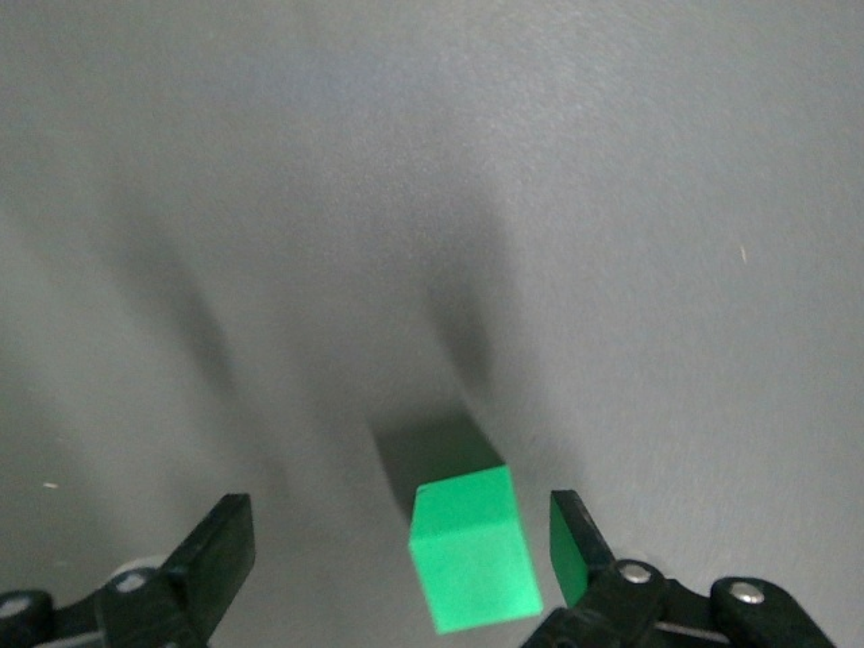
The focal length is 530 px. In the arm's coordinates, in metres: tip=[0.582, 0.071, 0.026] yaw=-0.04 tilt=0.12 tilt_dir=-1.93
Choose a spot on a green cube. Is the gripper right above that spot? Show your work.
Green cube: pixel (469, 547)
Spot straight below the gripper: (408, 497)
Offset right in the image ≈ 0.020 m
Offset up in the image ≈ -0.006 m
Image right, in the arm's axes = (cos(yaw), sin(yaw)) = (cos(-0.04), sin(-0.04)) = (0.999, -0.040)
Image up, in the arm's axes = (-sin(yaw), cos(yaw)) = (0.040, 0.999)
Move = offset right × image right + offset up × image up = 0.020 × (0.999, -0.040) + (-0.006) × (0.040, 0.999) = (0.020, -0.007) m
Goal = tip + move = (0.582, 0.071) + (0.020, -0.007) = (0.602, 0.064) m
Distance to move = √(0.020² + (-0.007)²) = 0.021 m
Lined up (within 0.02 m)? 0.021 ≥ 0.02, so no
